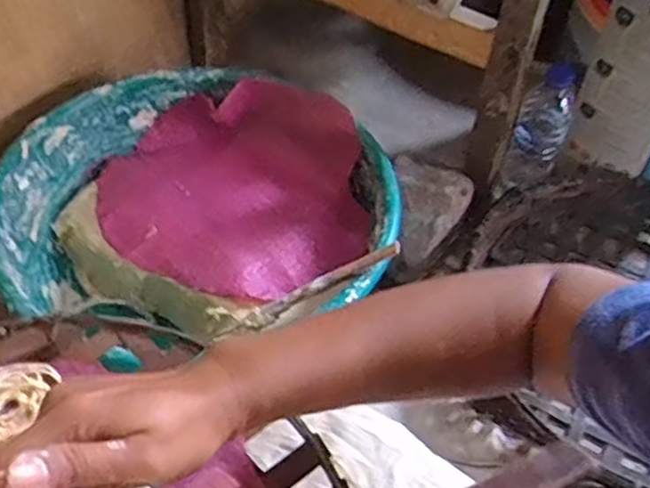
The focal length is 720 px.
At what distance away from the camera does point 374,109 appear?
116.6cm

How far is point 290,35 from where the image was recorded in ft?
3.84

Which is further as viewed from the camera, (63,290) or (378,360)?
(63,290)

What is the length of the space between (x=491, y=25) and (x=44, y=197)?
561mm

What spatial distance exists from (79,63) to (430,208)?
494 mm

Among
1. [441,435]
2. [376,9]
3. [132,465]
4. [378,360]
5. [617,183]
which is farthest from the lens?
[617,183]

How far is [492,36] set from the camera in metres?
0.83

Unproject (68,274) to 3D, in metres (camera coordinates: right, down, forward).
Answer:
(-0.317, 0.038, 0.896)

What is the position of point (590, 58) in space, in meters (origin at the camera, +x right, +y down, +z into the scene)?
(0.335, -0.233, 0.892)

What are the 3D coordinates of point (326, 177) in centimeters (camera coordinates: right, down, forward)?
(0.2, -8.1, 87.2)

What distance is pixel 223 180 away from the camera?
882mm

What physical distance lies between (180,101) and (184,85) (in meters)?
0.02

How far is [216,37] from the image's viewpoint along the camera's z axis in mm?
1127

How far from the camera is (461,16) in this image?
0.84 metres

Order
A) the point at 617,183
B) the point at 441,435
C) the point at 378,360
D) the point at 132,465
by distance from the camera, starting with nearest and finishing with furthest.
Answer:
1. the point at 132,465
2. the point at 378,360
3. the point at 441,435
4. the point at 617,183

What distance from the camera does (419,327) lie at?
0.42m

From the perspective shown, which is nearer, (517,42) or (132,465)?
(132,465)

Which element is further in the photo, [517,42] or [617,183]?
[617,183]

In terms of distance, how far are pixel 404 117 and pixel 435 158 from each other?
0.09m

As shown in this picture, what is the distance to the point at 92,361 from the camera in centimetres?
53.7

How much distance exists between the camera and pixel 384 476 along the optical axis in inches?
22.94

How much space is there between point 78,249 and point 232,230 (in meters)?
0.19

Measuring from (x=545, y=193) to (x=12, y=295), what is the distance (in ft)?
2.21
